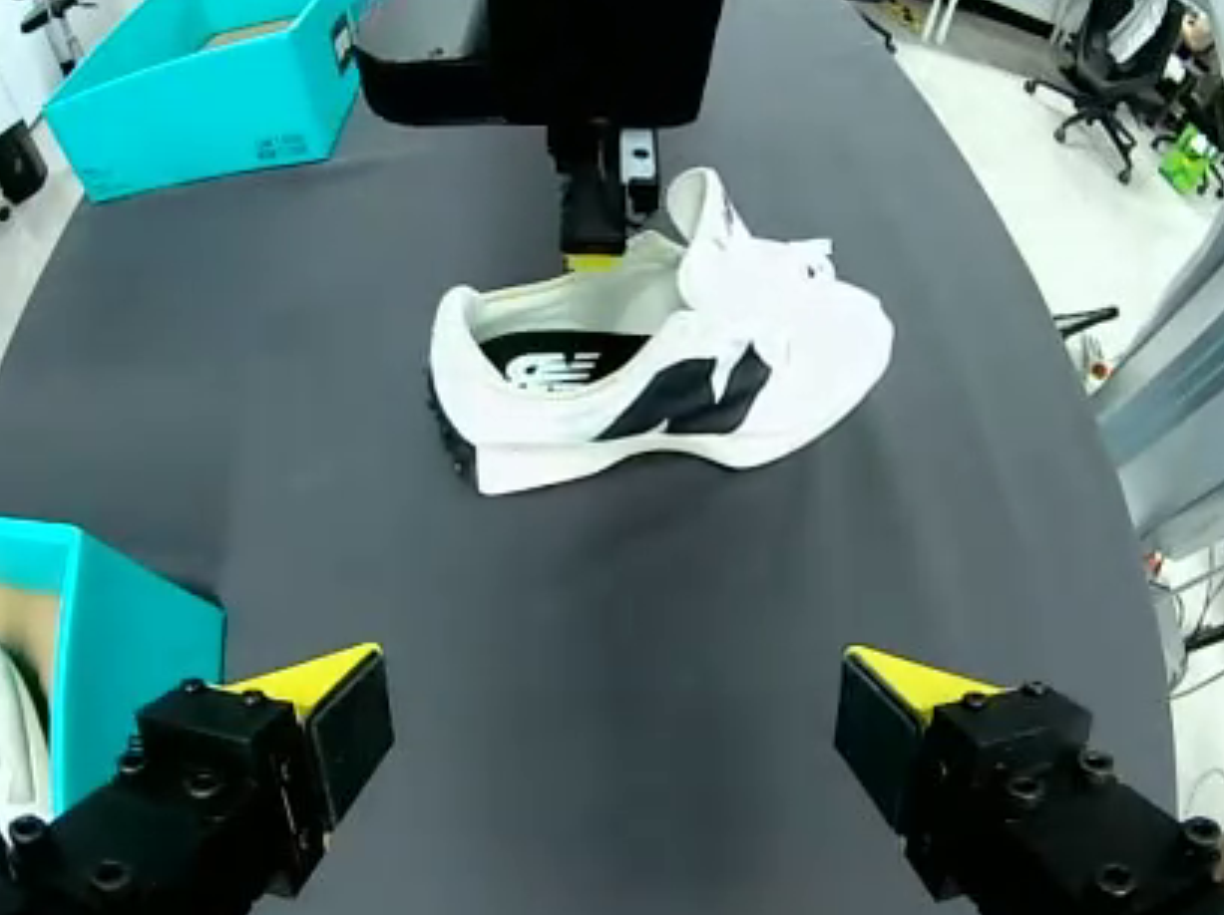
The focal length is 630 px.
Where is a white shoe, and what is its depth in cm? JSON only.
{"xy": [725, 351], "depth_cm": 32.9}
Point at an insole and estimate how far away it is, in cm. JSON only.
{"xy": [546, 360], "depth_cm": 35.7}
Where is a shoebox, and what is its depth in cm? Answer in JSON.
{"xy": [225, 76], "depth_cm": 39.6}
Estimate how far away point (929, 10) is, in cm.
265.9
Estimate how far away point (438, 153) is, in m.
0.511
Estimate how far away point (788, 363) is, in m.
0.359
